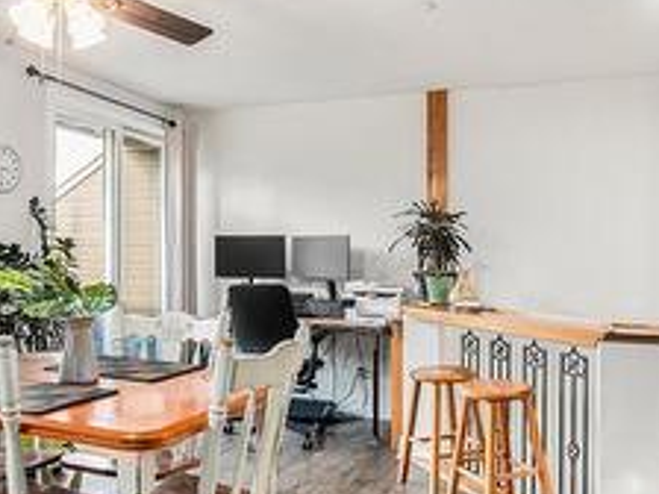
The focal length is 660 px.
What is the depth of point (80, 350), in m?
2.199
